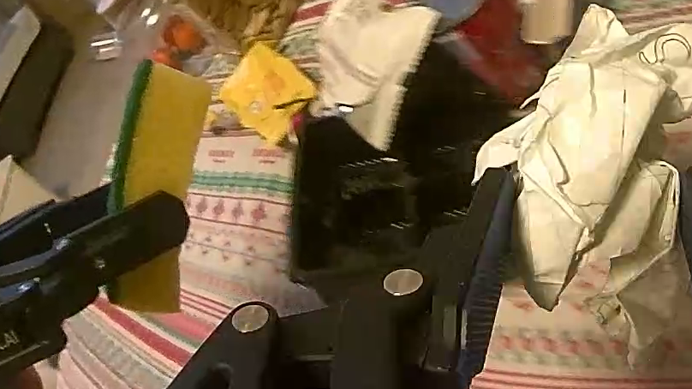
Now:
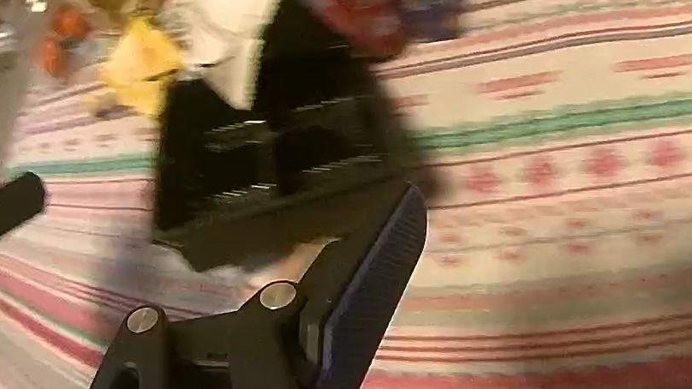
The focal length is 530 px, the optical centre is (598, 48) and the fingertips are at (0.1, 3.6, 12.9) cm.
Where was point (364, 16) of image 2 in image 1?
[508, 68]
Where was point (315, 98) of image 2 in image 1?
[454, 141]
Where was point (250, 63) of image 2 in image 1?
[392, 108]
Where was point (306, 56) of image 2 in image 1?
[448, 104]
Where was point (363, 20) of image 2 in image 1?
[507, 72]
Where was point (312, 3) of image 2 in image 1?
[459, 56]
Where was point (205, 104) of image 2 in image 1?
[343, 140]
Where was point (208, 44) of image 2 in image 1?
[348, 85]
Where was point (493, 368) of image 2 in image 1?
out of view
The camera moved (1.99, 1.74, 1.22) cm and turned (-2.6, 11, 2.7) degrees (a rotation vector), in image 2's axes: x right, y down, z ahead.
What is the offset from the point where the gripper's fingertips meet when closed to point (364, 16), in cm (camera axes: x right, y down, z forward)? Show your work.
In image 1: (508, 68)
Lens distortion: too large to triangulate
Depth: about 24.2 cm
Right of the camera: about -11.5 cm
Down from the camera: about -1.6 cm
From the fingertips = (right, down, depth) - fingertips = (-11.5, -1.6, 24.2) - (0.1, 3.6, 12.9) = (-11.6, -5.2, 11.3) cm
If I closed now, would that point be between the fingertips? no
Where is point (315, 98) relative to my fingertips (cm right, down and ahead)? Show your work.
In image 1: (454, 141)
Lens distortion: large, but it mostly cancels out here
With the camera's turn undone = (454, 141) rotated by (2.6, -11, -2.7) degrees = (343, 132)
Shift in y = 132 - 98 = 34 px
Pixels from centre = 132 - 48 = 84 px
Depth = (focal length * move down - pixels from centre * move ahead) / shift = (530 * 1.74 - 84 * 1.22) / 34 = (922.2 - 102.48) / 34 = 819.72 / 34 = 24.1 cm
Right of the camera: about -14.4 cm
Down from the camera: about 2.6 cm
From the fingertips = (right, down, depth) - fingertips = (-14.4, 2.6, 24.1) - (0.1, 3.6, 12.9) = (-14.5, -1.0, 11.2) cm
If I closed now, would that point be between the fingertips? no
